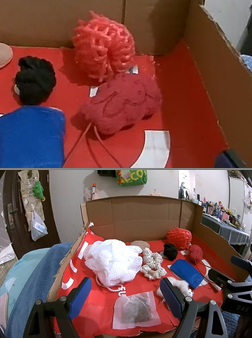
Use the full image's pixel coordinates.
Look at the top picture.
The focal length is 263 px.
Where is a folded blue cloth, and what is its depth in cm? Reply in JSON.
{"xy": [29, 157], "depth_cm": 16.0}
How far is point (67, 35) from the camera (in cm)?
29.2
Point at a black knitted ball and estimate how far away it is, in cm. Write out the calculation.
Location: (35, 80)
Opposite edges: (14, 80), (56, 83)
Size in pixels = √((56 − 14)² + (83 − 80)²) = 42 px
Real size ≈ 3.6 cm
Depth = focal length × real size ÷ size in pixels = 263 × 3.6 ÷ 42 = 22.5 cm
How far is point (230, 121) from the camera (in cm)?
15.3
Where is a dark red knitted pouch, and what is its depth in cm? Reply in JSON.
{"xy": [121, 106], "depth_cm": 18.8}
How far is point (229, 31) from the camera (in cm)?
119.5
